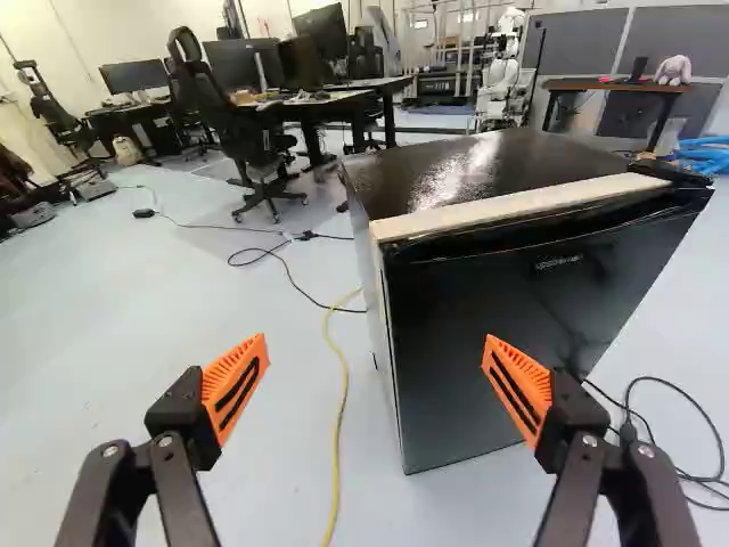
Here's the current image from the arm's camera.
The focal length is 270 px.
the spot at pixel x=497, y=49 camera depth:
85.8 in
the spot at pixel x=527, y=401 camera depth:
5.1 in
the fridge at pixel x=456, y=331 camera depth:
16.3 in
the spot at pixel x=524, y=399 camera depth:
5.2 in
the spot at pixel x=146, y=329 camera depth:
55.1 in
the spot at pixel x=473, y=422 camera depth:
25.7 in
